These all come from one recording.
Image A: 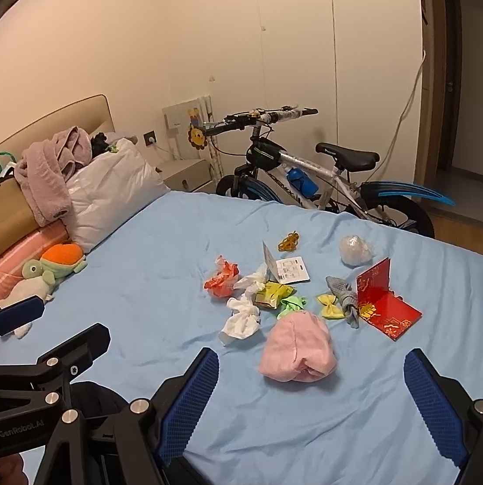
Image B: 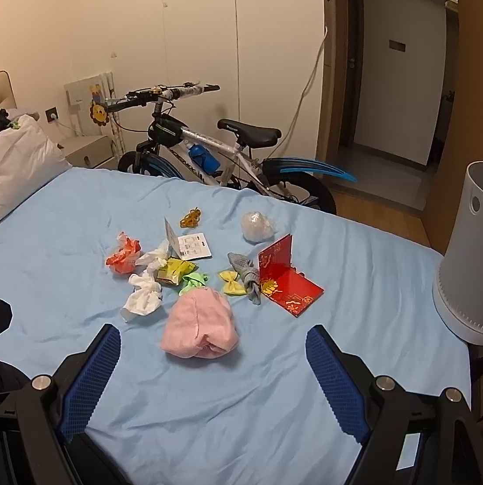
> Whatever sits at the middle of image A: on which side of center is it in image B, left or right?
left
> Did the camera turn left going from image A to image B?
no
